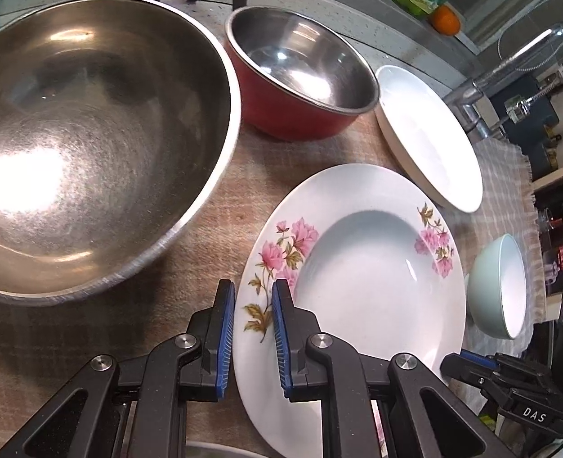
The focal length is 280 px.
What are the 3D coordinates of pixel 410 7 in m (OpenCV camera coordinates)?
(0.229, -0.360, 0.313)

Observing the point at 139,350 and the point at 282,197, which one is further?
the point at 282,197

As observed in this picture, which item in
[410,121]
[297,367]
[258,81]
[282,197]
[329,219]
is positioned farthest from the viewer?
[410,121]

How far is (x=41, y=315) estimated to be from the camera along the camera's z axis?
0.10 m

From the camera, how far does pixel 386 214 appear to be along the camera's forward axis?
0.594 ft

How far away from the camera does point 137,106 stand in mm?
115

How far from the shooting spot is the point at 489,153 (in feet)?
1.35

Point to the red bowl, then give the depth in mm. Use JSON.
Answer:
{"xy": [299, 74], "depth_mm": 195}

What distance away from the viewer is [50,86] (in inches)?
3.62

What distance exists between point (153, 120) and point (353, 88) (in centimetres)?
14.2

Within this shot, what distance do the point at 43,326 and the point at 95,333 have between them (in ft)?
0.10

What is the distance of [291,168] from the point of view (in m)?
0.19

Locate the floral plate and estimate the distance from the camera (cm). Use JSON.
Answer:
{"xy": [354, 291], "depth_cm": 17.3}

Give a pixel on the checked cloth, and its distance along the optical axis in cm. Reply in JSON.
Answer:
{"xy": [33, 344], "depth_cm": 9.3}

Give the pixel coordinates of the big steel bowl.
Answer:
[75,147]

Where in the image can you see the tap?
(529, 52)

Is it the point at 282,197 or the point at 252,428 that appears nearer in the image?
the point at 252,428

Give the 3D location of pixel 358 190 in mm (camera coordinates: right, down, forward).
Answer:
(49, -24, 170)

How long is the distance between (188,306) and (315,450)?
111 millimetres

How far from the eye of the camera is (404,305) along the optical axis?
0.617 feet

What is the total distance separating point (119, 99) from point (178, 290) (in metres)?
0.11

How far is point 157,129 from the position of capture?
11.6 cm
